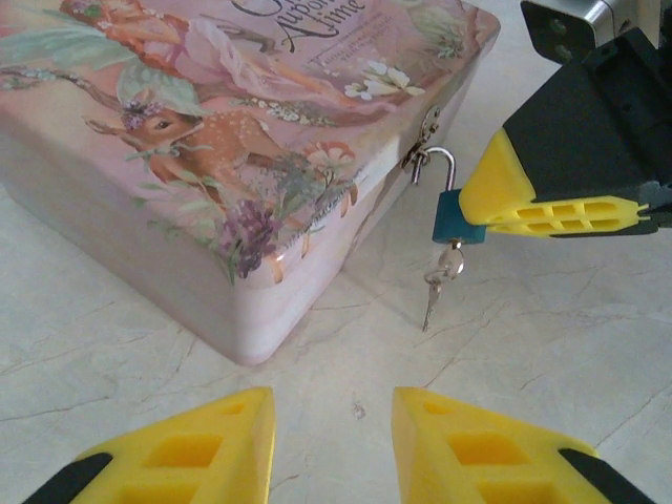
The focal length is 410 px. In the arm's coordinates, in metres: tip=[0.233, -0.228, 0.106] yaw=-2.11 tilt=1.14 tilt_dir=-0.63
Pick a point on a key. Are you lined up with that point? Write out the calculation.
Key: pixel (433, 294)
Going straight down, the gripper lands at: (291, 482)
Error right in the picture ≈ 0.068 m
Error up in the picture ≈ 0.086 m
Picture right, in the arm's axes = (cos(yaw), sin(yaw)) = (cos(-2.11), sin(-2.11)) = (-0.513, -0.858)
Picture up, in the arm's axes = (-sin(yaw), cos(yaw)) = (0.858, -0.513)
Move = error right × picture right + error up × picture up = 0.068 × (-0.513, -0.858) + 0.086 × (0.858, -0.513) = (0.039, -0.102) m
New position = tip + move = (0.233, -0.228) + (0.039, -0.102) = (0.272, -0.330) m
Length of the move = √(0.039² + (-0.102)²) = 0.109 m
Lined up (within 0.02 m)? 0.109 ≥ 0.02, so no
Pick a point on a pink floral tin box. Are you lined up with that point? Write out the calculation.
Pink floral tin box: pixel (210, 126)
Going straight down, the gripper lands at: (291, 482)
Error right in the picture ≈ -0.043 m
Error up in the picture ≈ 0.098 m
Picture right, in the arm's axes = (cos(yaw), sin(yaw)) = (cos(-2.11), sin(-2.11)) = (-0.513, -0.858)
Picture up, in the arm's axes = (-sin(yaw), cos(yaw)) = (0.858, -0.513)
Move = error right × picture right + error up × picture up = -0.043 × (-0.513, -0.858) + 0.098 × (0.858, -0.513) = (0.106, -0.013) m
New position = tip + move = (0.233, -0.228) + (0.106, -0.013) = (0.339, -0.241) m
Length of the move = √(0.106² + (-0.013)²) = 0.107 m
Lined up (within 0.02 m)? 0.107 ≥ 0.02, so no
